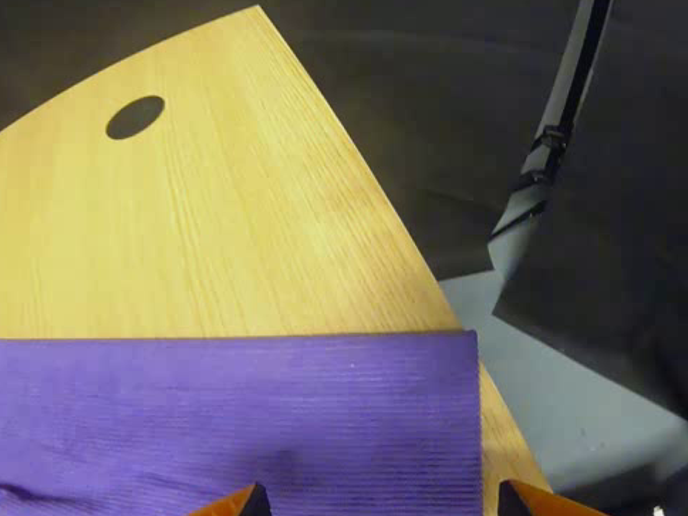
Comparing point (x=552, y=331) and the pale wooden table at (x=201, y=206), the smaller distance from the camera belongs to the pale wooden table at (x=201, y=206).
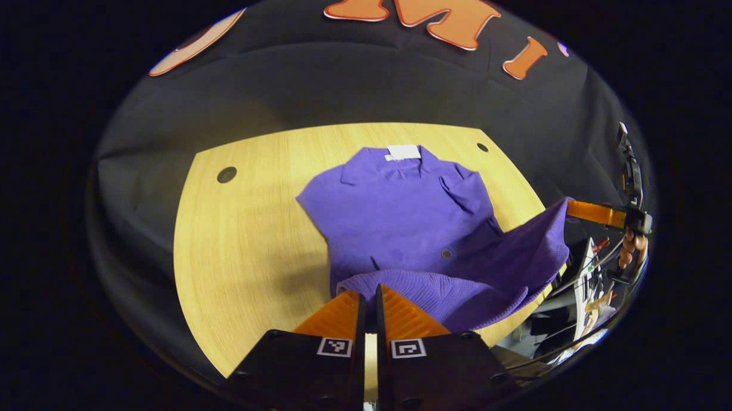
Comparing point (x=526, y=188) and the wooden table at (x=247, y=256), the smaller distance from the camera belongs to the wooden table at (x=247, y=256).
